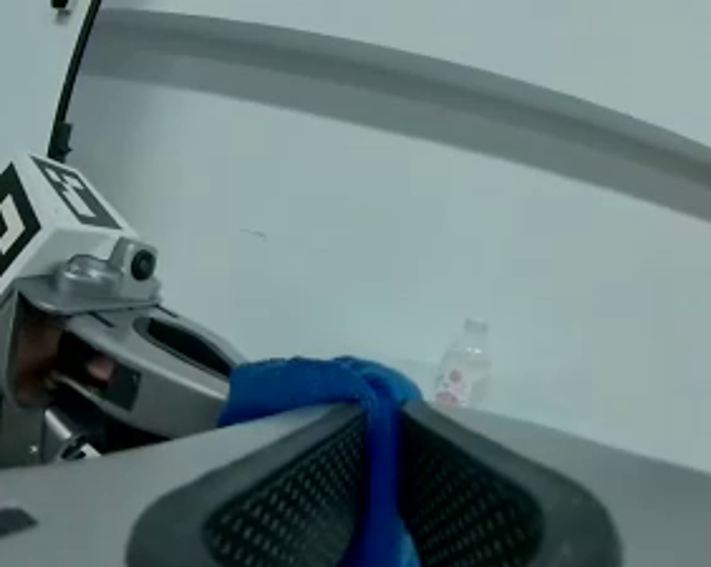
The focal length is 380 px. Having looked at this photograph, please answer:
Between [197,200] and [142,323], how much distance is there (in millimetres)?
856

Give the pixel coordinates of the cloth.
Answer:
(346, 563)

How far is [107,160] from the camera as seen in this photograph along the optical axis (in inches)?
37.26

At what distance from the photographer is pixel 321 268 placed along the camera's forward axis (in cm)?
96.9

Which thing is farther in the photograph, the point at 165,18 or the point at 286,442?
the point at 165,18

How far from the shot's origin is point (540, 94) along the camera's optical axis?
74.0cm

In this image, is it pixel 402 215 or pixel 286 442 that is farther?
pixel 402 215

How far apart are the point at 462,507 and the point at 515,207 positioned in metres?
0.94

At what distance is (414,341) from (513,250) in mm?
346

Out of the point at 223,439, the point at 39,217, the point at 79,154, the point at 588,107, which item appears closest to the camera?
the point at 223,439

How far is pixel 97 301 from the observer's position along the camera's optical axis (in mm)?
174

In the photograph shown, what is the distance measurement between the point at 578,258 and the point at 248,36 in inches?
40.48

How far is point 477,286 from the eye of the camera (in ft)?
3.12

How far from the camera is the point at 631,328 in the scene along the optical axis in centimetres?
94.8

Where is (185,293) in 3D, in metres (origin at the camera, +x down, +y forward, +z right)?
(0.037, 1.000, -0.456)

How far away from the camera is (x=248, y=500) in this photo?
7.0cm

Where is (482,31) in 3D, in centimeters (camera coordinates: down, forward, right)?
(-54.5, 68.4, 27.6)

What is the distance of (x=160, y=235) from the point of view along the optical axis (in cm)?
97.7
